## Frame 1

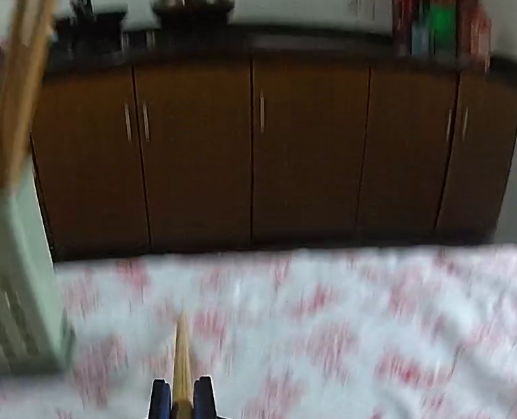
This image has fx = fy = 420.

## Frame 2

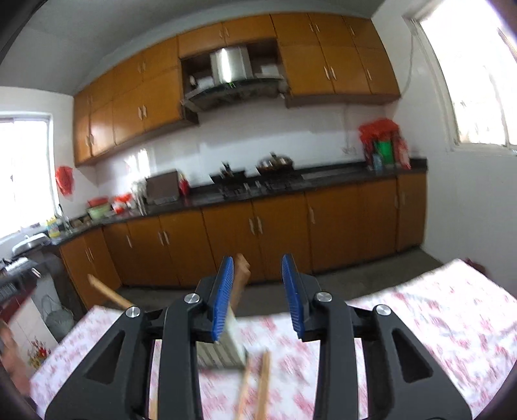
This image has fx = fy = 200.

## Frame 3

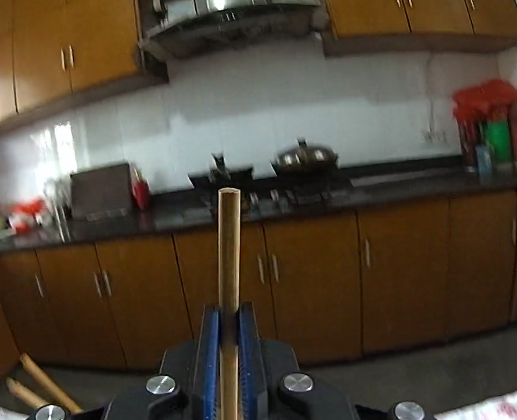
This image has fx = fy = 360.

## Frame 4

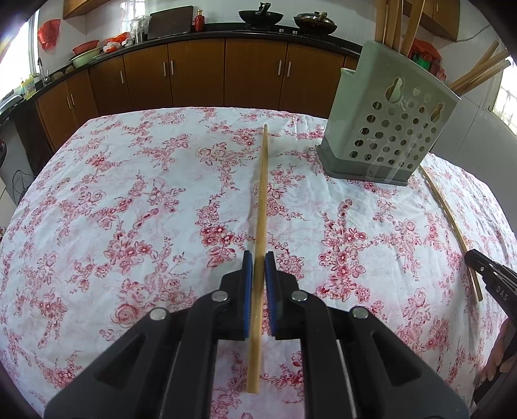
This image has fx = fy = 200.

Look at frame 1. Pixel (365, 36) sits 6.0 feet from the camera.
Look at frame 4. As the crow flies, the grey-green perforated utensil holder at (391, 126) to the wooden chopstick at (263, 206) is 0.5 feet.
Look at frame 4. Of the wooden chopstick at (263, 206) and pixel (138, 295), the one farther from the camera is the wooden chopstick at (263, 206).
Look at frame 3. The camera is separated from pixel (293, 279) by 4.7 feet.
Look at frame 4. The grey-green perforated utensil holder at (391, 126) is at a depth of 0.5 feet.
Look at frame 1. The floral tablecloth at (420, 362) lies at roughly 0.9 feet from the camera.
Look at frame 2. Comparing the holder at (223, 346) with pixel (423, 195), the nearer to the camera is the holder at (223, 346).
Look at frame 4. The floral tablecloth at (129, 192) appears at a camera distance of 0.5 feet.
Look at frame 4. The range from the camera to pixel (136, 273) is 0.4 feet.
